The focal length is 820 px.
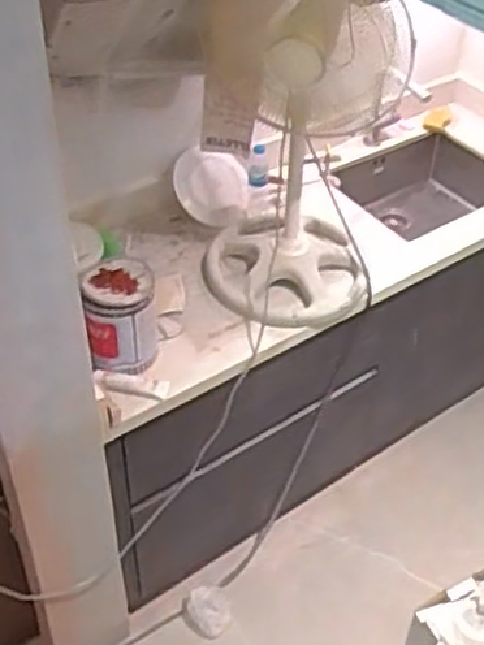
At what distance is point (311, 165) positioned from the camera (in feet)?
7.970

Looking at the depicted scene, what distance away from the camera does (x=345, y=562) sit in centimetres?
245.2

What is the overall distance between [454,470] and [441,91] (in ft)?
4.110

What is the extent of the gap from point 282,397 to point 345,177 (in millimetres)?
839

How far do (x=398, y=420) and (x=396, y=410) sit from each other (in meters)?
0.082

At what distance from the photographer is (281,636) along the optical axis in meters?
2.306

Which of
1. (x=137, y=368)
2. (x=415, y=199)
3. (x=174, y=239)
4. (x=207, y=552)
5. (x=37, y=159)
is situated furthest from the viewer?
(x=415, y=199)

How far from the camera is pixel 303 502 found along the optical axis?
8.344ft

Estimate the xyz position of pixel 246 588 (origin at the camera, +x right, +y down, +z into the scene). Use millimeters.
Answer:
(19, 740, 2393)

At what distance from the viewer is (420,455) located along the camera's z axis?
8.974 feet

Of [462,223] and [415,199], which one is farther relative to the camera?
[415,199]

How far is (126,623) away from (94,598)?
0.237m

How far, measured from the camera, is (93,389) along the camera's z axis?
1.673 metres

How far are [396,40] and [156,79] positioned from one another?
1.888 feet

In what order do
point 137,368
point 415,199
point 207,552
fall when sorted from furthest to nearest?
point 415,199
point 207,552
point 137,368

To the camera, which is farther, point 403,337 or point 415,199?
point 415,199

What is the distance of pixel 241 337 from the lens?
189.4cm

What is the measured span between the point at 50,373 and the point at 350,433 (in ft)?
3.553

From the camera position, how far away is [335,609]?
7.731ft

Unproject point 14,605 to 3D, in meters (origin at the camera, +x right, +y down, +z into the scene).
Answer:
(-0.488, 0.609, 1.906)

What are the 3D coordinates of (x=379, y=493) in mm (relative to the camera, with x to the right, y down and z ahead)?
(445, 545, 2666)

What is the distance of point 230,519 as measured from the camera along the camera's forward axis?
2.322 metres

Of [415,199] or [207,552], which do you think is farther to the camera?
[415,199]
